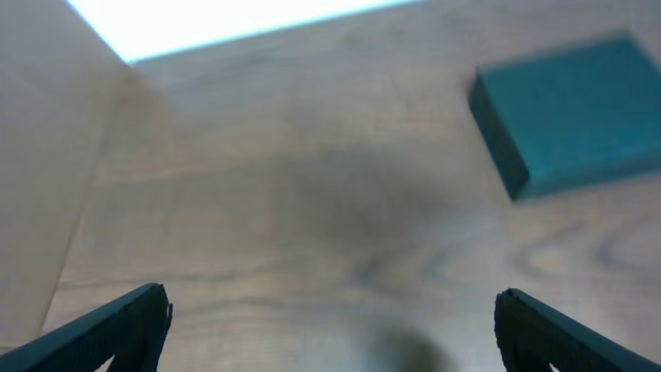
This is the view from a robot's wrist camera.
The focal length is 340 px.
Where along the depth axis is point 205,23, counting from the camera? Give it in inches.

In camera coordinates, point 205,23 has a depth of 28.5 inches.

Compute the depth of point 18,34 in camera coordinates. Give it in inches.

Point 18,34 lies at roughly 21.4 inches from the camera.

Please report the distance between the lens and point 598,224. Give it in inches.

From where the picture was taken, point 598,224 is about 16.6 inches away.

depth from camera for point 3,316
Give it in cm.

From the lens, point 3,316 is about 47.3 centimetres away.

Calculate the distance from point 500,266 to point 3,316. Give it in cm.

The distance from point 500,266 to point 3,316 is 68.7 centimetres.

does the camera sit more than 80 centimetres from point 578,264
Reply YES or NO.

NO

